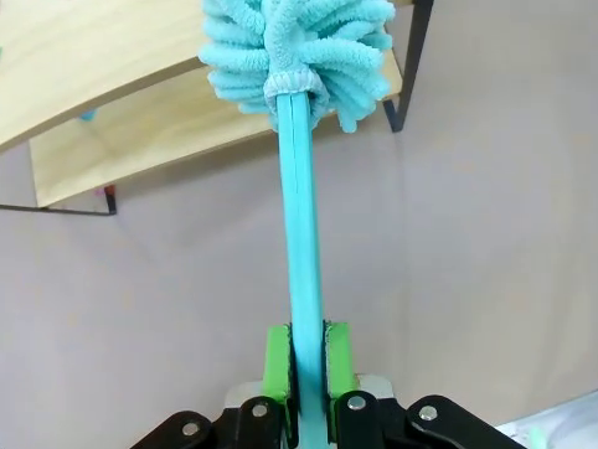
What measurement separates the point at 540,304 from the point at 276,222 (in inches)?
13.87

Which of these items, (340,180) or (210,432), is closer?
(210,432)

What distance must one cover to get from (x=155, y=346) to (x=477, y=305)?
42.7cm

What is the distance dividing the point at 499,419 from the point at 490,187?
0.30 metres

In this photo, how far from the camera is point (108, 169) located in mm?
425

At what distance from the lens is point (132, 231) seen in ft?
1.95

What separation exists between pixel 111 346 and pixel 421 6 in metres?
0.59

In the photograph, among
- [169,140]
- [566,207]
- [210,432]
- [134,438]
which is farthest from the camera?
[134,438]

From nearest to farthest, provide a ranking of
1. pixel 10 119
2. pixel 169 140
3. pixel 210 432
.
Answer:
1. pixel 210 432
2. pixel 10 119
3. pixel 169 140

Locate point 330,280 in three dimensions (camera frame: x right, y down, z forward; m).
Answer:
(0.039, 0.069, 0.550)

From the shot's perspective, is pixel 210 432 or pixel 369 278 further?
pixel 369 278

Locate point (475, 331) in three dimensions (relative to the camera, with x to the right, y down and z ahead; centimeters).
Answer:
(22.0, 13.2, 52.0)

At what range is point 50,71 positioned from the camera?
23.5 centimetres

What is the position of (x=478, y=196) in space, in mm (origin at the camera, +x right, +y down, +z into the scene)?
(219, -34, 522)

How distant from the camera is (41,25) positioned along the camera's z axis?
238mm

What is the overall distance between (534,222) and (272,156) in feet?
1.12

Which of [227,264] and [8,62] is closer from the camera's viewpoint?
[8,62]

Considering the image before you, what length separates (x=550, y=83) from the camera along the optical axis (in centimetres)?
50.7

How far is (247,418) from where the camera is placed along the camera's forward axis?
100 mm

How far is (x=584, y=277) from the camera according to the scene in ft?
1.63

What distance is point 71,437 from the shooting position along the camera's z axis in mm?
610

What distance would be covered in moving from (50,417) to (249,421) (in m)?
0.71

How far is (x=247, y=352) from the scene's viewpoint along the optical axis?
56.5 centimetres
